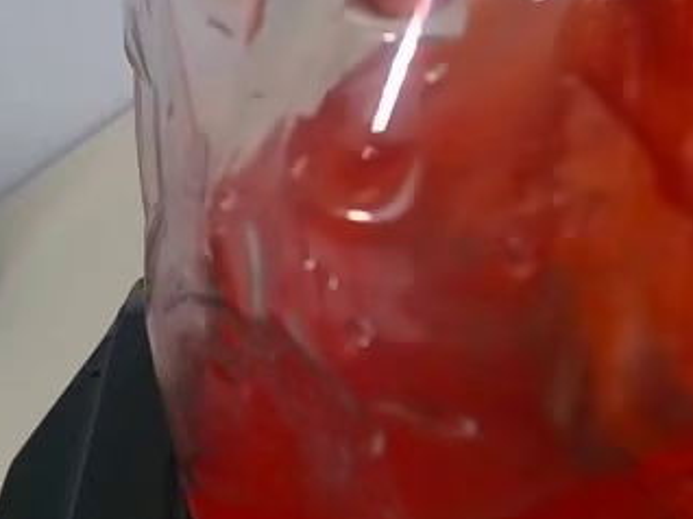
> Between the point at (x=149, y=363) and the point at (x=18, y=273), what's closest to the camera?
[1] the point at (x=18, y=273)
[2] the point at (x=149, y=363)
2
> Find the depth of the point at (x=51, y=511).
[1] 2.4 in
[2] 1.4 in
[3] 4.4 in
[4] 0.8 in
1
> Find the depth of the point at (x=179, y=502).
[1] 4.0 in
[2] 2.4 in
2
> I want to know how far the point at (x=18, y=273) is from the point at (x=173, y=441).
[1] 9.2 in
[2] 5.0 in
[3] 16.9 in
3
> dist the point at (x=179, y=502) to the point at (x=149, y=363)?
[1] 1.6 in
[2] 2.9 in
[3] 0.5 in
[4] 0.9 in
3
